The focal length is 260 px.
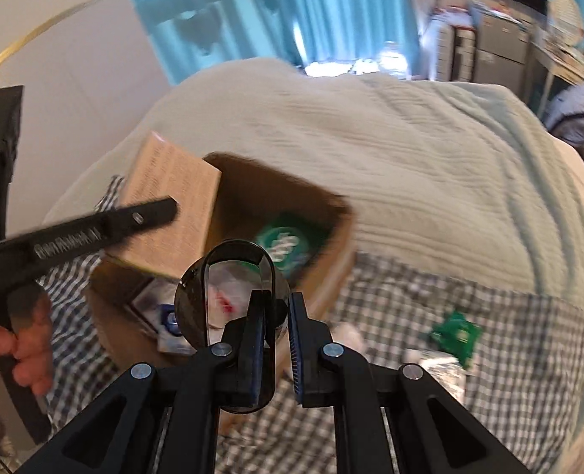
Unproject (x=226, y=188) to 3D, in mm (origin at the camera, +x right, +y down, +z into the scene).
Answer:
(-91, -69, 355)

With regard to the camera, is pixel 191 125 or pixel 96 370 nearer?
pixel 96 370

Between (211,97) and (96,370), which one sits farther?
(211,97)

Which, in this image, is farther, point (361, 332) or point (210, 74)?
point (210, 74)

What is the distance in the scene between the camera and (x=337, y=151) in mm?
445

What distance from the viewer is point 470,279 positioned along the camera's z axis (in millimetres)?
304

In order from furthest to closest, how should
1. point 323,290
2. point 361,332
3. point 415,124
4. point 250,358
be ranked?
1. point 415,124
2. point 361,332
3. point 323,290
4. point 250,358

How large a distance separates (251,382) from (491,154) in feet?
1.923

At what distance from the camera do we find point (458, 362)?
0.257 m

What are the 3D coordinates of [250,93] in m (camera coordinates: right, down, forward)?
(-0.100, -0.362, 0.583)

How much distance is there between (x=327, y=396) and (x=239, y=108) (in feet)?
2.021

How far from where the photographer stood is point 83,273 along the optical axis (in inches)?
13.49

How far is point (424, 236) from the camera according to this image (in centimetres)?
34.2

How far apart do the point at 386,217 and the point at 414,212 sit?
4.8 cm

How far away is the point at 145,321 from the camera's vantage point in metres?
0.276

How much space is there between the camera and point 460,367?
0.834 ft

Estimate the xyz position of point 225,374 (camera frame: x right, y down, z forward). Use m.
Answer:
(-0.019, 0.041, 0.068)

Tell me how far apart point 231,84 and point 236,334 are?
712 mm

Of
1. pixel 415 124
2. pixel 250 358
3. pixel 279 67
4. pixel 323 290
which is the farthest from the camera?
pixel 279 67

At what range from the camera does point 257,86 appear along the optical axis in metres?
0.600

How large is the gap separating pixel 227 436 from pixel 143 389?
0.899 ft

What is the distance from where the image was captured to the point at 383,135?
0.466 metres

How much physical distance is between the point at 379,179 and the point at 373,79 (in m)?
0.405
